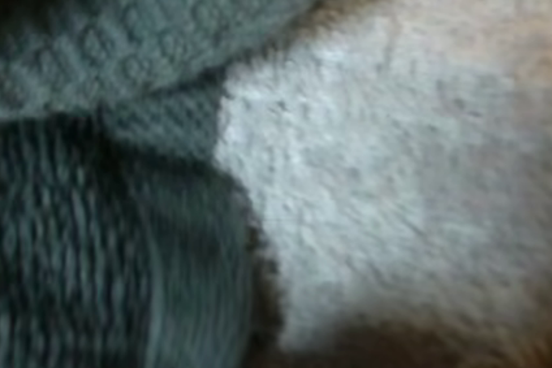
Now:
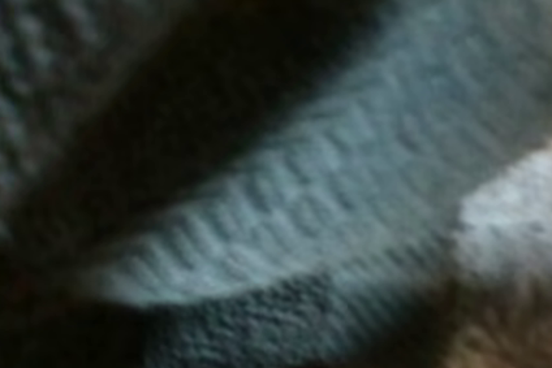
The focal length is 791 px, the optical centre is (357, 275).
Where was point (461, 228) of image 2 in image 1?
[226, 93]
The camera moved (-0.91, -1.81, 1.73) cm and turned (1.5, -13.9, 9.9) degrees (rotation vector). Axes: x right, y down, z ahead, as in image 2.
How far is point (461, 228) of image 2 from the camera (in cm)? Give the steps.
In image 1: (226, 93)
Lens distortion: small
Corrected for the turn = (226, 93) rotated by (-1.5, 13.9, -9.9) degrees = (391, 125)
Parallax in y = 125 - 228 = -103 px
Pixels from centre = 125 - 275 = -150 px
Depth = (focal length · move down - pixels from centre · move ahead) / parallax = (791 · (-1.81) - (-150) · 1.73) / (-103) = (-1431.71 - (-259.5)) / (-103) = -1172.21 / (-103) = 11.4 cm
